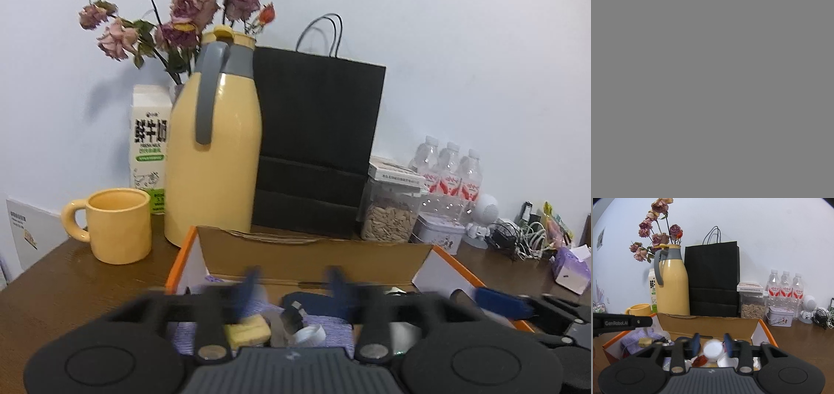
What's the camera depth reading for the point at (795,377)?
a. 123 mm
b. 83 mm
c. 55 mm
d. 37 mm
d
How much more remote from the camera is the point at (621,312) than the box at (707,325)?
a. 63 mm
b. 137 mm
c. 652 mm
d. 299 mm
c
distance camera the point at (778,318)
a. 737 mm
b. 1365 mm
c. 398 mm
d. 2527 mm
c
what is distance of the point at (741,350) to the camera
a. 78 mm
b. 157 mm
a
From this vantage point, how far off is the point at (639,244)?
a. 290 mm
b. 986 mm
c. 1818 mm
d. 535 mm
d
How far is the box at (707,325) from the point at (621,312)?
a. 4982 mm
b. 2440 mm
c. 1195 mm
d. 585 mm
c
